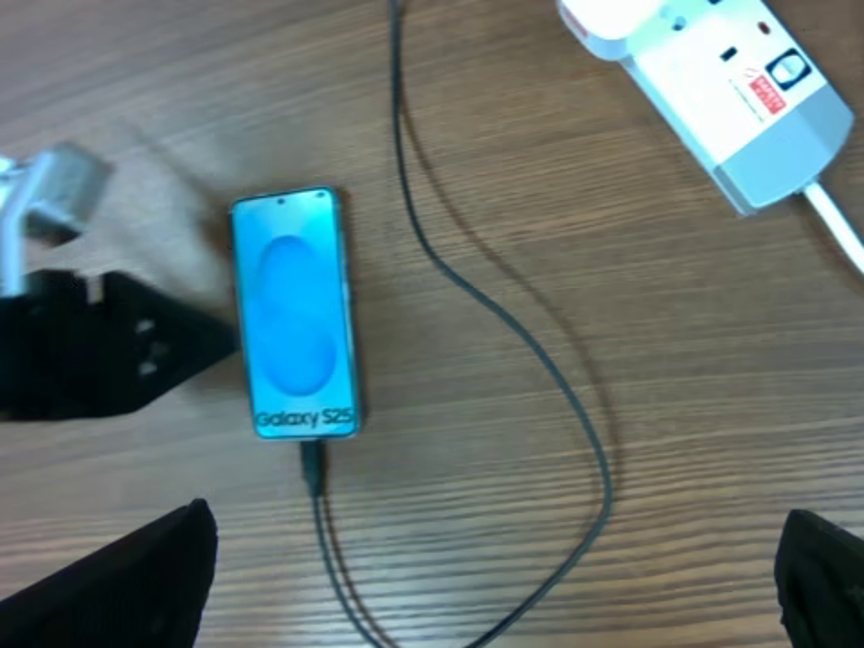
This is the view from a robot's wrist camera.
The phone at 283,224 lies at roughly 34 centimetres from the camera.
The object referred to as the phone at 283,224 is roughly 14 centimetres long.
